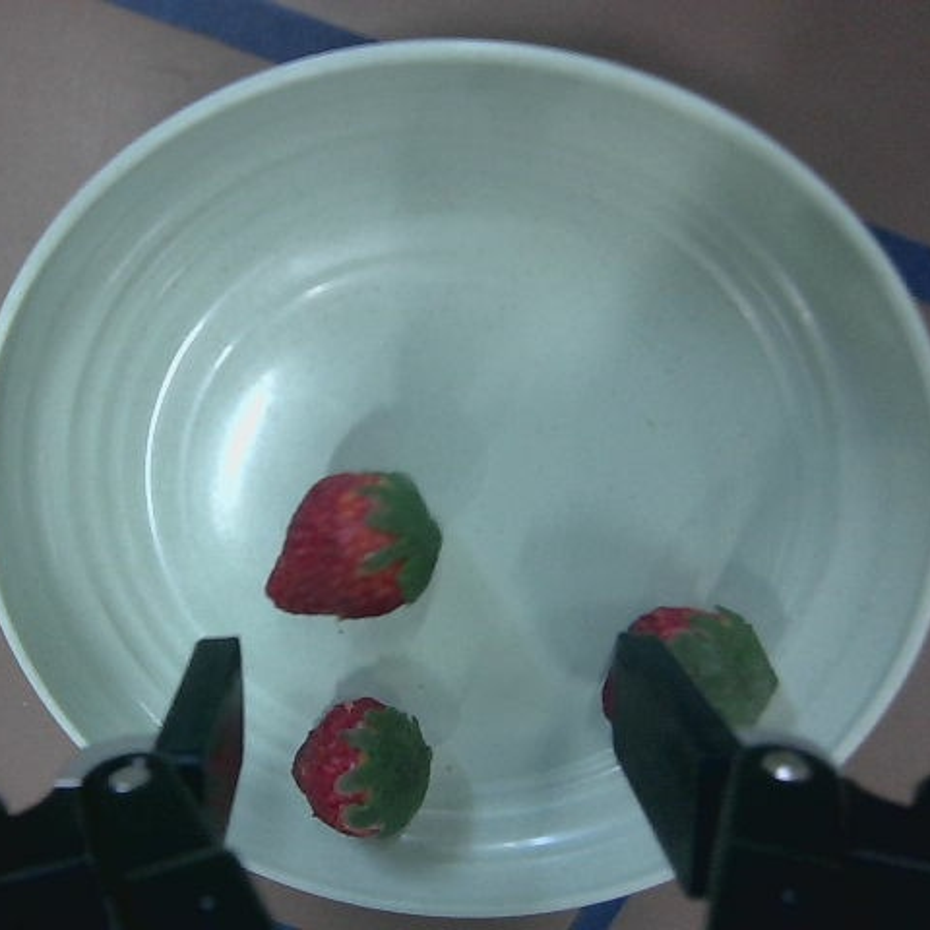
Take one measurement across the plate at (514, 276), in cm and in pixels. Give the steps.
Physical span ≈ 19.0 cm
Opposite edges: (82, 190), (847, 751)
Apparent span = √((847 − 82)² + (751 − 190)²) = 949 px
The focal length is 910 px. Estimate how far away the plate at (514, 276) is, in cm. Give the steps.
Distance = focal length × physical span / apparent span = 910 × 19.0 / 949 = 18.2 cm
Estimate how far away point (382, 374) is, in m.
0.191
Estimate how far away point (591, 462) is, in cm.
19.5
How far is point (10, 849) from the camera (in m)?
0.095
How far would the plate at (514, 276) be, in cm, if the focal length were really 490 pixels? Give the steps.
Distance = focal length × physical span / apparent span = 490 × 19.0 / 949 = 9.8 cm
